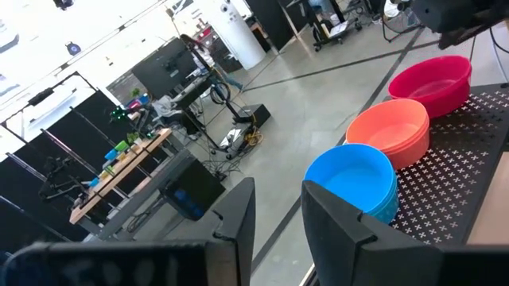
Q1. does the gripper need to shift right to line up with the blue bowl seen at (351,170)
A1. yes

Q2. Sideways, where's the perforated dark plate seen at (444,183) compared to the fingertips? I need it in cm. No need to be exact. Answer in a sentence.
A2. Centering the tool tip on the perforated dark plate seen at (444,183) calls for a sideways translation of 23 cm right.

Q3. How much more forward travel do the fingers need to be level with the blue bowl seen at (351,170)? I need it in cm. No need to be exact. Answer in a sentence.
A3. The approach depth from the fingertips to the blue bowl seen at (351,170) is about 27 cm.

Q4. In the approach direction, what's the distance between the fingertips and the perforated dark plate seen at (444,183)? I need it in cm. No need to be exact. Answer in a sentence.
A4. Measured along the approach axis, the fingertips are short of the perforated dark plate seen at (444,183) by 20 cm.

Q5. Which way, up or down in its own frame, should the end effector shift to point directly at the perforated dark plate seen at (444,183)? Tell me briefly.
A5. It's down in the gripper's frame.

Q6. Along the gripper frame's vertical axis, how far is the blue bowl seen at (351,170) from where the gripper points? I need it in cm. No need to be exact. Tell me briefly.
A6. The gripper should go 12 cm down.

